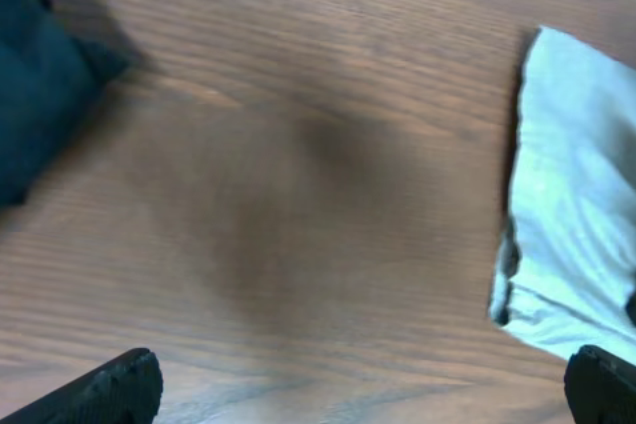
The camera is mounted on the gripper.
The gripper, to aim squarely at the dark garment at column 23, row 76, must move in the image up.
The left-right offset of the dark garment with respect to the end effector is 16.3 cm to the left.
In the left-right direction, the cloth at column 616, row 120 is displaced from the claw by 21.8 cm to the right.
